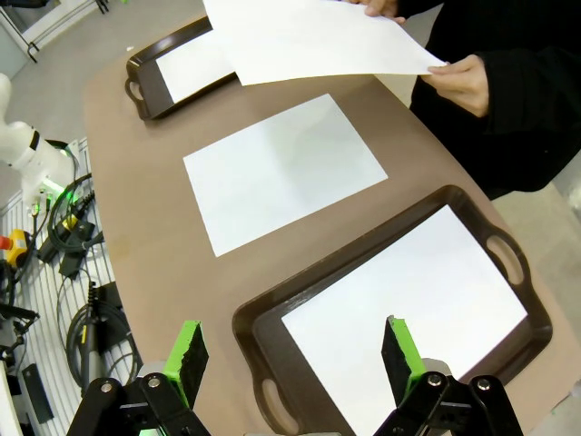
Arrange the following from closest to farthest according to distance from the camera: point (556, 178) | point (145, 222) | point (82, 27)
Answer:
point (145, 222)
point (556, 178)
point (82, 27)

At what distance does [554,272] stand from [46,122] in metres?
3.51

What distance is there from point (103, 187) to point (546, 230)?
69.65 inches

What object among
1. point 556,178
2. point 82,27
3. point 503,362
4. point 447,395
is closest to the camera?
point 447,395

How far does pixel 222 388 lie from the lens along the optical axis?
413 millimetres

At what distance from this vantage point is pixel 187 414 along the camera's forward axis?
80mm

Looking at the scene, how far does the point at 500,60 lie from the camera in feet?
1.05

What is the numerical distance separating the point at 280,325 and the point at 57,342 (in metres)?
0.61

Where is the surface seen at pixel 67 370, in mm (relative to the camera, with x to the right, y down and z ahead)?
(-528, 339, 589)

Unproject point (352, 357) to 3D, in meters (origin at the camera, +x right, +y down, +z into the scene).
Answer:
(0.080, 0.172, 0.401)

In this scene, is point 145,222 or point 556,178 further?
point 556,178

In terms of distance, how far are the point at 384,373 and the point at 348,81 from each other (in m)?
0.51

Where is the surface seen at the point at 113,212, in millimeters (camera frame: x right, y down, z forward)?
(-335, -26, 551)

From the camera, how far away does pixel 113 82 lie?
706 millimetres

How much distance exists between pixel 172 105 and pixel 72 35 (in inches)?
137.42

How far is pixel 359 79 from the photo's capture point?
58.4 centimetres

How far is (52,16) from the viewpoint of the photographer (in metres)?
2.43

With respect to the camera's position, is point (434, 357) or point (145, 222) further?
point (145, 222)

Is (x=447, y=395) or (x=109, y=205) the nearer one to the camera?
(x=447, y=395)

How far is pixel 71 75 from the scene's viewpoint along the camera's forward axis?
2.22m

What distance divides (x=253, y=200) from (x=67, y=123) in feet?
7.52

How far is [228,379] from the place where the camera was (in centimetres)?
41.7

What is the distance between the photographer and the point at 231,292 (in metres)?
0.46
